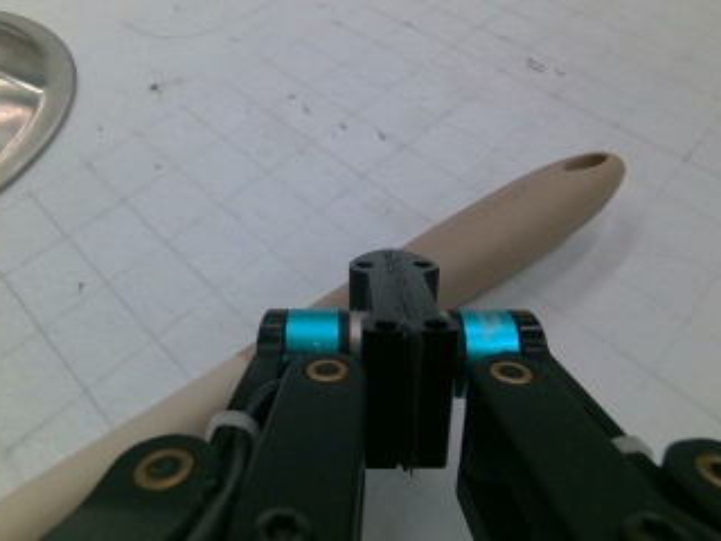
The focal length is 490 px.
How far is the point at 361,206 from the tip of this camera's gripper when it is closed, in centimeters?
4.5

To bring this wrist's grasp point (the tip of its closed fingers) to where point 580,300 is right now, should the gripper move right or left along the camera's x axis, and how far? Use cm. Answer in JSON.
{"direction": "right", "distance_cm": 5.3}

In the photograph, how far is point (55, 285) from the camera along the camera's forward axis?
13.2 centimetres

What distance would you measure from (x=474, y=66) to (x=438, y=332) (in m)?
0.15

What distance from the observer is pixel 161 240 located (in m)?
0.14

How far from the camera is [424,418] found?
76 mm

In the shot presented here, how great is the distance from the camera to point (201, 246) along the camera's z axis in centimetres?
14.0

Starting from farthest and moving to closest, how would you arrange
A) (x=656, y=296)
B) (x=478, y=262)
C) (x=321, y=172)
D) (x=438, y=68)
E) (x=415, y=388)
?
(x=438, y=68), (x=321, y=172), (x=656, y=296), (x=478, y=262), (x=415, y=388)

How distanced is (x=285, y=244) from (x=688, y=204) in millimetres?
123

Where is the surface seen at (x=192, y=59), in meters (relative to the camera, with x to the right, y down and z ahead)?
(-0.067, -0.084, 0.192)

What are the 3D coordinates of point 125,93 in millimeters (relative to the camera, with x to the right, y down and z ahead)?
(-89, -67, 179)

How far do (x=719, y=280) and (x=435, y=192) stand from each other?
3.19 inches

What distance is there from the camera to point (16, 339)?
0.12 metres

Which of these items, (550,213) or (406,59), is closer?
(550,213)

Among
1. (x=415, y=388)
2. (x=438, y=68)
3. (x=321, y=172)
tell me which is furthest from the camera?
(x=438, y=68)

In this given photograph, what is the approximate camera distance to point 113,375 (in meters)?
0.12

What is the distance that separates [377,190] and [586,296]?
0.220ft

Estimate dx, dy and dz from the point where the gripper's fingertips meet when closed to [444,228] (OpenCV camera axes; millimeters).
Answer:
(16, -18, 6)

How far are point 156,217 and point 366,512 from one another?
0.10m

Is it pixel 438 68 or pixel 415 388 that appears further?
pixel 438 68

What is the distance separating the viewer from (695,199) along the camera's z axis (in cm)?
15.3

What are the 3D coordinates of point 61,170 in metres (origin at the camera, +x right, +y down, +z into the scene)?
(-0.098, -0.033, 0.156)

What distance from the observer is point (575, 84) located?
186mm

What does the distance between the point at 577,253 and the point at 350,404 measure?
104mm

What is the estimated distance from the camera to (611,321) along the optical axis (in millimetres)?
129

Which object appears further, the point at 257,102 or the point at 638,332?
the point at 257,102

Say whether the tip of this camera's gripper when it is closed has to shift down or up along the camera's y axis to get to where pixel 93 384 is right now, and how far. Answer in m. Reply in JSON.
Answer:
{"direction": "down", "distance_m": 0.020}
